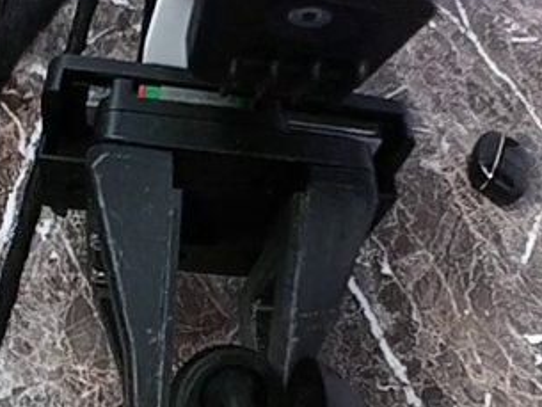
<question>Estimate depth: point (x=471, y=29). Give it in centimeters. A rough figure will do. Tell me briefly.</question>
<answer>From the lens, point (x=471, y=29) is about 52 centimeters away.</answer>
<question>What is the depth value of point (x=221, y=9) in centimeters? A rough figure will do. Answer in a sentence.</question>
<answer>The distance between the camera and point (x=221, y=9) comes out to 9 centimeters.</answer>
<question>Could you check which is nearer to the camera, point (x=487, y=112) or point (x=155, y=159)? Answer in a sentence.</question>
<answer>Between point (x=155, y=159) and point (x=487, y=112), the nearer to the camera turns out to be point (x=155, y=159).</answer>
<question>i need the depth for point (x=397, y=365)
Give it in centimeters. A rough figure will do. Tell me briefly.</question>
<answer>The depth of point (x=397, y=365) is 31 centimeters.</answer>
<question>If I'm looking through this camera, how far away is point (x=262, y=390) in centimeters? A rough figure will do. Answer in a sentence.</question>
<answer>From where the picture was taken, point (x=262, y=390) is about 12 centimeters away.</answer>
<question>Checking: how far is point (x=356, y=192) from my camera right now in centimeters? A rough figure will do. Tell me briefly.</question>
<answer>From the lens, point (x=356, y=192) is about 15 centimeters away.</answer>
